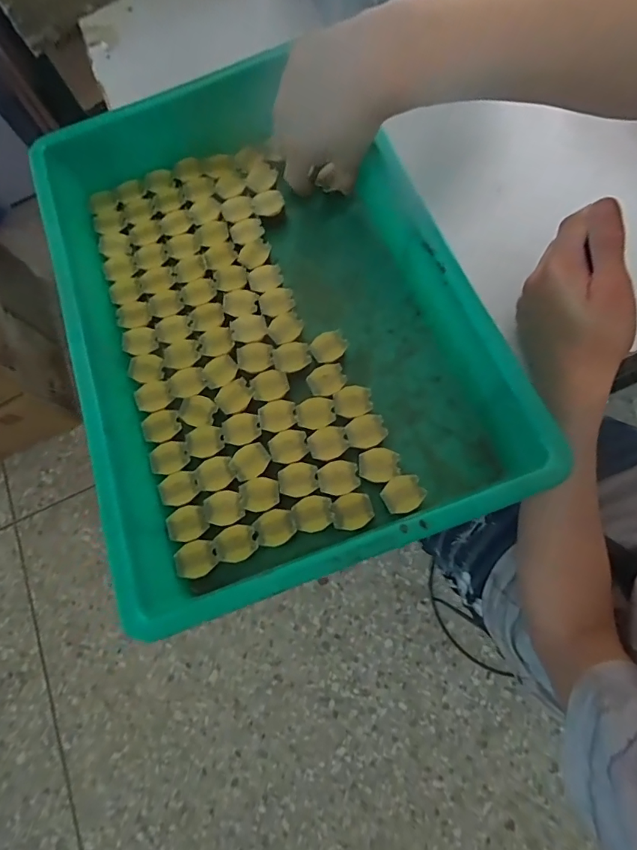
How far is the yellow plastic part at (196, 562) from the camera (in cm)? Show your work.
Opposite edges: (174, 560), (219, 560)
Real size ≈ 3.3 cm
Apparent size = 219 - 174 = 45 px
Focal length ≈ 430 px
Distance from the camera = focal length × real size / apparent size = 430 × 3.3 / 45 = 31.5 cm
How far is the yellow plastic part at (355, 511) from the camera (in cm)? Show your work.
Opposite edges: (331, 511), (373, 511)
Real size ≈ 3.1 cm
Apparent size = 373 - 331 = 42 px
Distance from the camera = focal length × real size / apparent size = 430 × 3.1 / 42 = 31.7 cm
